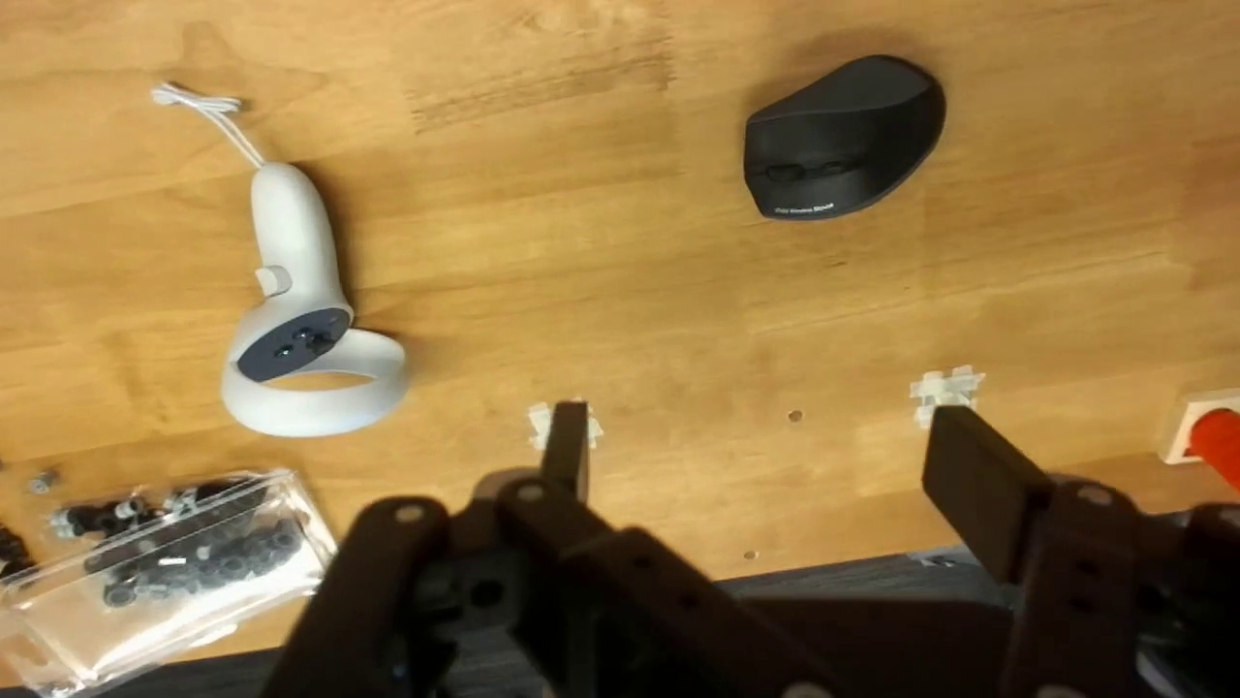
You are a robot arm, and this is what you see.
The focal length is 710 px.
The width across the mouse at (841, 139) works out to 7 centimeters.
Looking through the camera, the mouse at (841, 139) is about 35 centimeters away.
